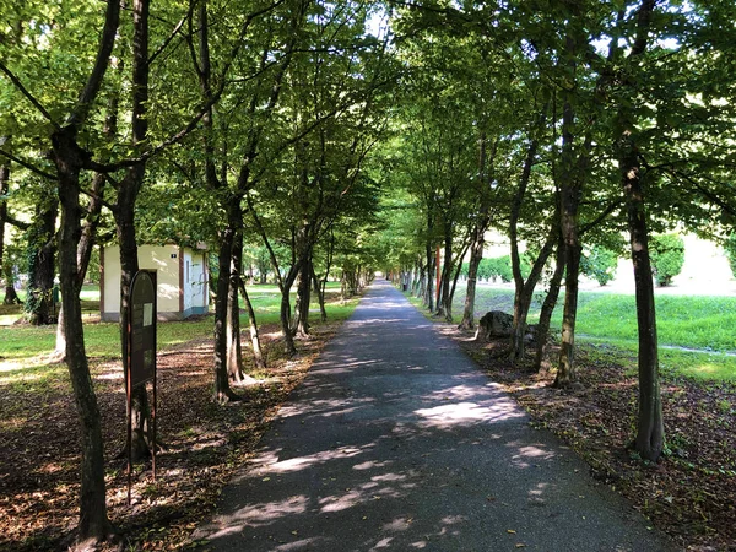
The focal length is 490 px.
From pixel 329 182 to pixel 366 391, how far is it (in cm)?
696

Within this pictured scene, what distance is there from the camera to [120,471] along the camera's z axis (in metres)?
4.90

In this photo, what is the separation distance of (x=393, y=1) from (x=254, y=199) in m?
6.47

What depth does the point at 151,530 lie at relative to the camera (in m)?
3.76

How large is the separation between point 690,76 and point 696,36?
20.9 inches

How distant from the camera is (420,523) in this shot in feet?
12.5

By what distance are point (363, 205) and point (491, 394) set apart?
27.5ft

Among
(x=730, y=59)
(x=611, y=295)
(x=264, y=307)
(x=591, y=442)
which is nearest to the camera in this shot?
(x=730, y=59)

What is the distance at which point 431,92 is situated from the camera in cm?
755

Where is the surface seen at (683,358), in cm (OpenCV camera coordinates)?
(735, 193, 1135)

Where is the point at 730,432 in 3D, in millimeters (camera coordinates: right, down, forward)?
(4725, 2039, 6355)

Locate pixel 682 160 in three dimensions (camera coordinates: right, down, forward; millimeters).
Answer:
(3123, -1151, 4840)

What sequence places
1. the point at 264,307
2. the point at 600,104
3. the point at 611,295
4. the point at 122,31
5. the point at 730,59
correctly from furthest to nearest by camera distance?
the point at 264,307 → the point at 611,295 → the point at 122,31 → the point at 730,59 → the point at 600,104

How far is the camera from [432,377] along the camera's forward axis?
932 cm

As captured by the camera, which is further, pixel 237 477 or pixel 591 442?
pixel 591 442

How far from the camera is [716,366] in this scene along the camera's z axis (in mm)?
10523

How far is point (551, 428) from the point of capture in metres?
6.22

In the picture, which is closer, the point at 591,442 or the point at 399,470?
the point at 399,470

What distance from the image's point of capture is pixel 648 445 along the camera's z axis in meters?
5.23

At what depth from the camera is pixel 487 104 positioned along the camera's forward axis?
732cm

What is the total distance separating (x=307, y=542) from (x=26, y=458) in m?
3.79

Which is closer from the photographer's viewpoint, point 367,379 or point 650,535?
point 650,535

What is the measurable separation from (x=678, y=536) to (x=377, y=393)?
195 inches
